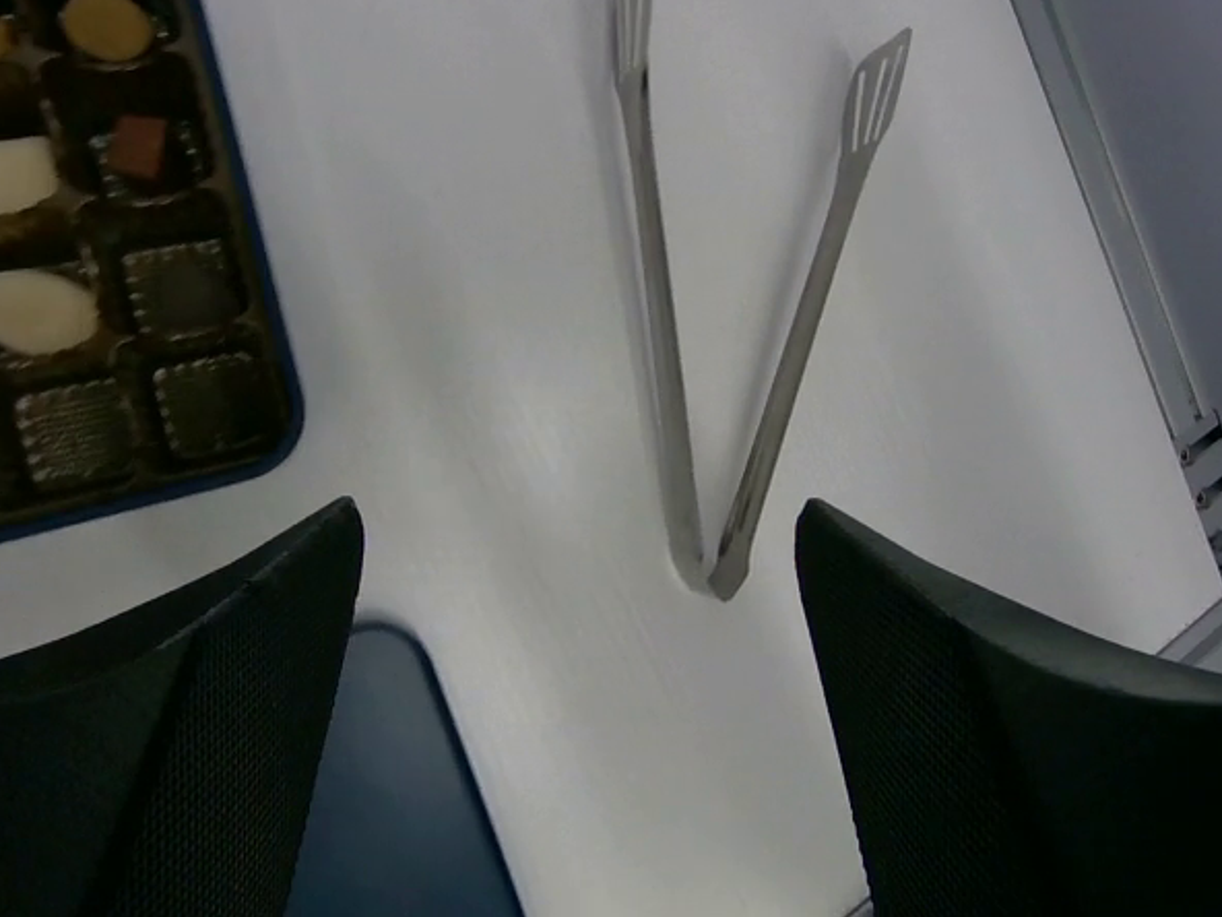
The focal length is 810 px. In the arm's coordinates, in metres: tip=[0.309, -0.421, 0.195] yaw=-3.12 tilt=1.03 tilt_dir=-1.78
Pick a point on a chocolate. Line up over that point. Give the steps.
Chocolate: at (27, 306)
Spot straight below the gripper: (423, 526)
Error right in the picture: about -0.129 m
Error up in the picture: about 0.070 m
Picture right, in the arm's axes = (cos(yaw), sin(yaw)) = (cos(-3.12), sin(-3.12)) = (-1.000, -0.022)
Picture up, in the arm's axes = (-sin(yaw), cos(yaw)) = (0.022, -1.000)
Move = error right * picture right + error up * picture up = -0.129 * (-1.000, -0.022) + 0.070 * (0.022, -1.000) = (0.131, -0.067) m
New position = tip + move = (0.309, -0.421) + (0.131, -0.067) = (0.440, -0.488) m
Length of the move = sqrt(0.131^2 + (-0.067)^2) = 0.147 m
Already lined up (within 0.02 m)? 0.147 >= 0.02, so no
